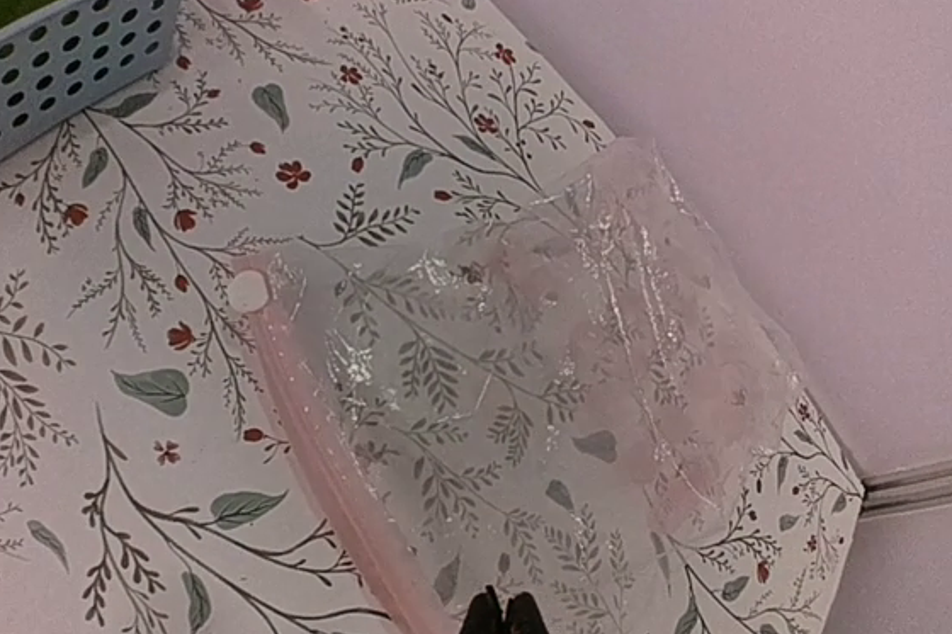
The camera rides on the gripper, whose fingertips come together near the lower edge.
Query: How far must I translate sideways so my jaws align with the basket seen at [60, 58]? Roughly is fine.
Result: 180 mm left
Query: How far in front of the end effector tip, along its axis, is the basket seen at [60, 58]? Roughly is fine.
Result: 143 mm
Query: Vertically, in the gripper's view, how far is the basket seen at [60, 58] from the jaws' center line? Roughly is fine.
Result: 109 mm up
